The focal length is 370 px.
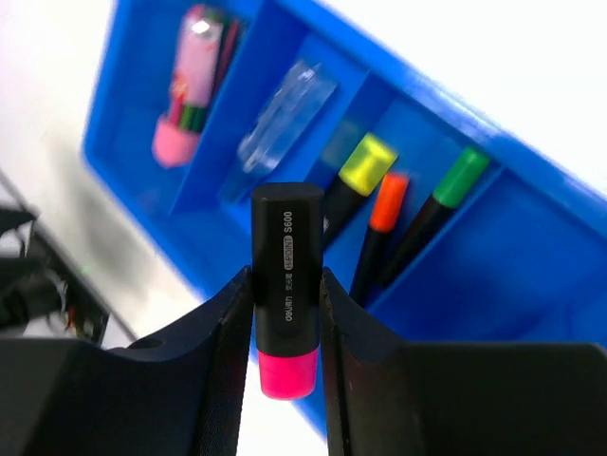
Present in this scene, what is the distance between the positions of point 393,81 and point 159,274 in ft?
1.150

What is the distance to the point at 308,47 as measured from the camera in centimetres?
25.9

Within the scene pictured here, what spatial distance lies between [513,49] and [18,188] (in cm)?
67.1

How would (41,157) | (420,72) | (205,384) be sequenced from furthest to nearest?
1. (41,157)
2. (420,72)
3. (205,384)

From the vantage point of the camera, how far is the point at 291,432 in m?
0.371

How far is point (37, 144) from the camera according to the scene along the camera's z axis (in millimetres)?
510

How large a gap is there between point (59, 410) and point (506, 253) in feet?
0.812

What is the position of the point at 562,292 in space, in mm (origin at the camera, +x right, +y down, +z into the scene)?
(154, 35, 219)

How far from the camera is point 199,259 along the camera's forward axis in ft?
0.922

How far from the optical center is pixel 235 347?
0.092 meters

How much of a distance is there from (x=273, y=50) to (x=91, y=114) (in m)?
0.155

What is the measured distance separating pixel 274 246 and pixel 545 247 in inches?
7.05

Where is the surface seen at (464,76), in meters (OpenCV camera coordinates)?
(0.095, -0.093, 0.219)

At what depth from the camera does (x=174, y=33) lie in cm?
27.7

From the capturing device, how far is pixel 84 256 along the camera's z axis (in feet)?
1.674

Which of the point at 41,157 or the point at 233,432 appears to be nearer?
the point at 233,432

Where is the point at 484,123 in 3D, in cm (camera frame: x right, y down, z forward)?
(7.5, -4.5, 15.3)

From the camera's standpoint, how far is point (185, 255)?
0.275m

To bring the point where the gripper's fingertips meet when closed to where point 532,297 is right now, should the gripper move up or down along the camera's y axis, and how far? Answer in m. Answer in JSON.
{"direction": "down", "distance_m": 0.023}

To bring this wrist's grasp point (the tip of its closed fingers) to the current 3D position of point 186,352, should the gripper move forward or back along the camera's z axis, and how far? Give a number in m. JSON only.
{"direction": "back", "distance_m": 0.083}

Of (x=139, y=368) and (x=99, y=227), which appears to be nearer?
(x=139, y=368)

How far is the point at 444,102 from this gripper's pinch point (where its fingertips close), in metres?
0.100

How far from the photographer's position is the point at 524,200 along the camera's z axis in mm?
219

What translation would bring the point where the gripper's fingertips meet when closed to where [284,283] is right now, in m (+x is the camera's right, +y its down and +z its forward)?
(-0.001, 0.001, -0.018)

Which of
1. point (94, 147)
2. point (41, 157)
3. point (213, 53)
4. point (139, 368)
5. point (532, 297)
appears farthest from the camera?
point (41, 157)

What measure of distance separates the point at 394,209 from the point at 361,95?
0.248ft
